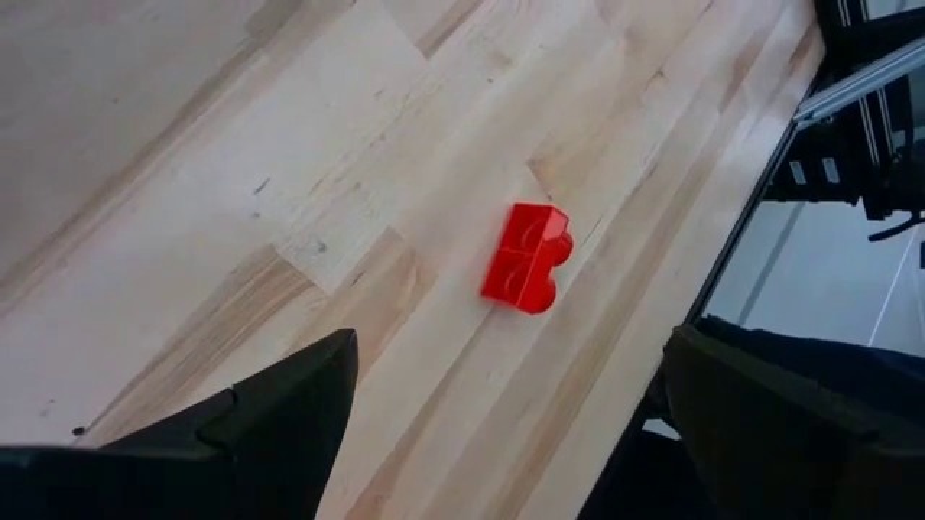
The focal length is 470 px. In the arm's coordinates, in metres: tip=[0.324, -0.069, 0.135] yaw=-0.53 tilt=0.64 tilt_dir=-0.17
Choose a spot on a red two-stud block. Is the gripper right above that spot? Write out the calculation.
Red two-stud block: at (526, 259)
Going straight down, the gripper lands at: (315, 271)
Offset right in the image: about 0.115 m
Offset up in the image: about 0.000 m
Image right, in the arm's axes = (cos(yaw), sin(yaw)) = (cos(-0.53), sin(-0.53)) = (0.863, -0.506)
Image up, in the arm's axes = (-sin(yaw), cos(yaw)) = (0.506, 0.863)
Move = offset right * image right + offset up * image up = 0.115 * (0.863, -0.506) + 0.000 * (0.506, 0.863) = (0.099, -0.058) m
New position = tip + move = (0.324, -0.069) + (0.099, -0.058) = (0.423, -0.127) m
Distance to move = sqrt(0.099^2 + (-0.058)^2) = 0.115 m
Lined up (within 0.02 m)? 0.115 >= 0.02, so no
